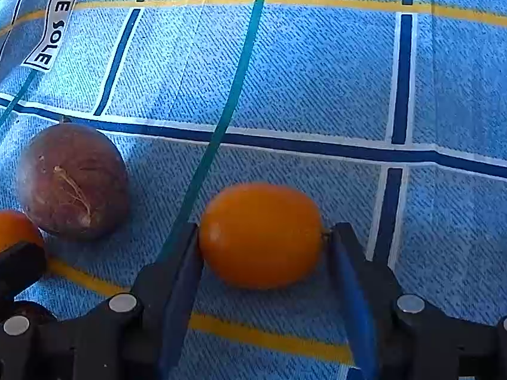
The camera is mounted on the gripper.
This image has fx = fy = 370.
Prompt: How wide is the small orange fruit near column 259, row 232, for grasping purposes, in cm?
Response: 3.7 cm

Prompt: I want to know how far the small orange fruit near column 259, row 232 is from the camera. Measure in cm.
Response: 10.2 cm

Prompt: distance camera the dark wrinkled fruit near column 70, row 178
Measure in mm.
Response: 114 mm

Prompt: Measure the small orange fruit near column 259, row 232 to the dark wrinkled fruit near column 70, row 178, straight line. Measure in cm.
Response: 6.7 cm

